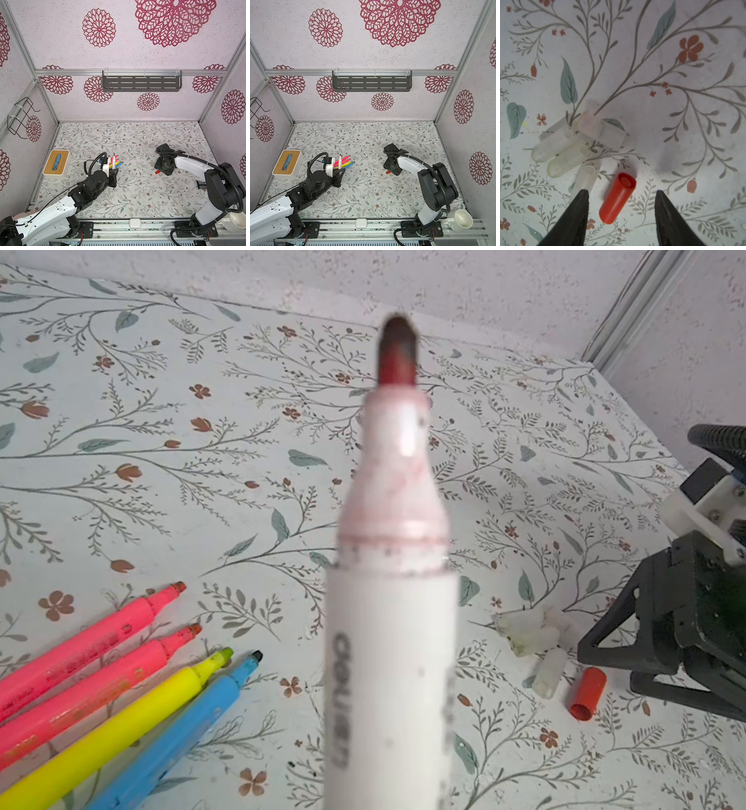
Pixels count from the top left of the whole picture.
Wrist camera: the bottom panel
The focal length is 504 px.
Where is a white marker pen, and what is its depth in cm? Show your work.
Location: (392, 695)
Opposite edges: (324, 681), (449, 684)
Apparent size = √((449 - 324)² + (684 - 681)²) = 125 px
Physical size ≈ 1.4 cm
Depth = focal length · physical size / apparent size = 504 · 1.4 / 125 = 5.6 cm
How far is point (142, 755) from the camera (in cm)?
23.1
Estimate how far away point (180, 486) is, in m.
0.345
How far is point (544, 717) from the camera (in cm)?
34.3
